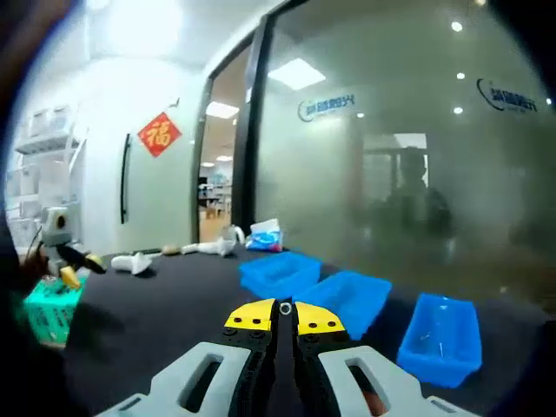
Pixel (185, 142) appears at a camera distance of 144 centimetres.
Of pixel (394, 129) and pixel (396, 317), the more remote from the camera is pixel (394, 129).
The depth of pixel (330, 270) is 51 centimetres.
